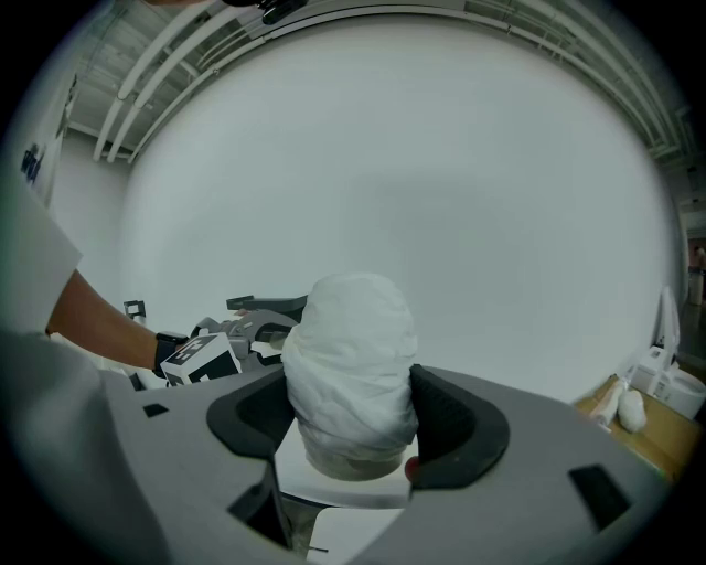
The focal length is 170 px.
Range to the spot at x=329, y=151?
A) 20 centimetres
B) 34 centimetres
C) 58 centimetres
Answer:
B)
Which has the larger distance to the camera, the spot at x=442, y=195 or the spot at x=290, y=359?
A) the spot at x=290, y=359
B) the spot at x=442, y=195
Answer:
B)
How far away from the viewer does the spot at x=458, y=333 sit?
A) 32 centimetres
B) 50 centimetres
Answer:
A)
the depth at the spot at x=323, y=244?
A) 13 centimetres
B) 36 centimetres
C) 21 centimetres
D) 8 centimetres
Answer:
B)
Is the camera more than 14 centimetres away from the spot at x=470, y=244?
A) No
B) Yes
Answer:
B)
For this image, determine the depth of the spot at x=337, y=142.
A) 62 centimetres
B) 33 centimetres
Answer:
B)
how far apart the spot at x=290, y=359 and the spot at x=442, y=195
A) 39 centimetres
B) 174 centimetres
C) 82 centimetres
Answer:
A)
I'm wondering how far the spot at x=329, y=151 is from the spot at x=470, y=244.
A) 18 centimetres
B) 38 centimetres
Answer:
B)
